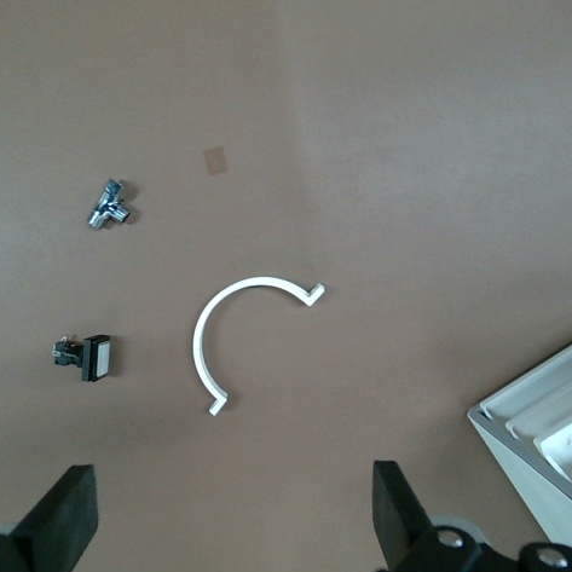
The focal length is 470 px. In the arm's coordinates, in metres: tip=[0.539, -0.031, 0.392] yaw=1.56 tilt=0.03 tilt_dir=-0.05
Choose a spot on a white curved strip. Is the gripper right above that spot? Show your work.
White curved strip: at (306, 296)
Where the gripper would land: (258, 309)
Gap right in the picture ≈ 0.056 m
Gap up in the picture ≈ 0.016 m
Picture right, in the arm's axes = (cos(yaw), sin(yaw)) = (cos(1.56), sin(1.56)) = (0.011, 1.000)
Picture up, in the arm's axes = (-sin(yaw), cos(yaw)) = (-1.000, 0.011)
Move = gap right * picture right + gap up * picture up = 0.056 * (0.011, 1.000) + 0.016 * (-1.000, 0.011) = (-0.015, 0.056) m
New position = tip + move = (0.539, -0.031) + (-0.015, 0.056) = (0.524, 0.025) m
Length of the move = sqrt((-0.015)^2 + 0.056^2) = 0.058 m
Lined up (within 0.02 m)? 0.058 >= 0.02, so no
